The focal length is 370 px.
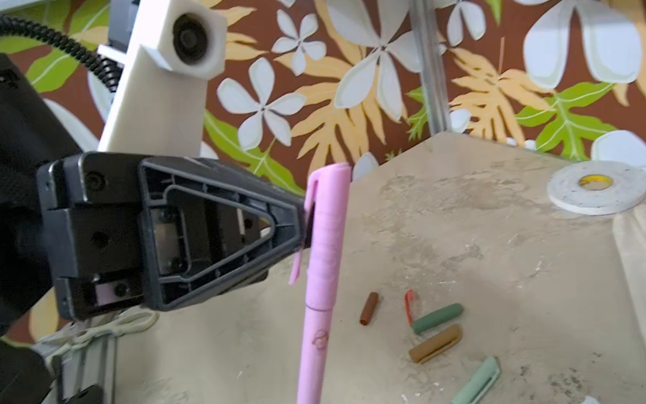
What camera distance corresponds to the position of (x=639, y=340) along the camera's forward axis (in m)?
0.273

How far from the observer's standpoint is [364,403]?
333 millimetres

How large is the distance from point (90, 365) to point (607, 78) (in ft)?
2.689

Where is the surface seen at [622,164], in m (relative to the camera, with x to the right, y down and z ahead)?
(0.425, -0.051, 0.464)

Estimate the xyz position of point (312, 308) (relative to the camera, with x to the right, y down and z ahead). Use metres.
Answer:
(-0.004, 0.043, 0.155)

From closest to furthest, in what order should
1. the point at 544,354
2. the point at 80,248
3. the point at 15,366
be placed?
the point at 80,248
the point at 544,354
the point at 15,366

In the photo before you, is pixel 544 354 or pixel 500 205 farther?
pixel 500 205

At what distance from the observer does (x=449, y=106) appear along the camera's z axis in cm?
81.6

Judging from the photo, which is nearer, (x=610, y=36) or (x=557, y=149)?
(x=610, y=36)

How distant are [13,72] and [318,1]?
1.809 ft

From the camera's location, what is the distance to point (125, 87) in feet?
0.618

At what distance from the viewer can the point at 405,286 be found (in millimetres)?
442

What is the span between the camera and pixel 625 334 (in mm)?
282

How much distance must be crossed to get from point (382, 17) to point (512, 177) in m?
0.395

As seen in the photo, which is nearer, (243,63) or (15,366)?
(15,366)

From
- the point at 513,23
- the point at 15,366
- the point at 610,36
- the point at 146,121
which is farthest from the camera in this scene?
the point at 513,23

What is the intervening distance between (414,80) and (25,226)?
0.723 metres

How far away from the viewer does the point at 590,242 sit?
1.257 feet

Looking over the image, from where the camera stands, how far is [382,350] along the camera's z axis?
0.376 m

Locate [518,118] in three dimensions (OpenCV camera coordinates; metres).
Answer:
(0.367, -0.145, 0.649)

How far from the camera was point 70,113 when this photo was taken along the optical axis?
23.43 inches

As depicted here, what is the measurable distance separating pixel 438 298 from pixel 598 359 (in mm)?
168

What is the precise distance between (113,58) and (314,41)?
550 millimetres
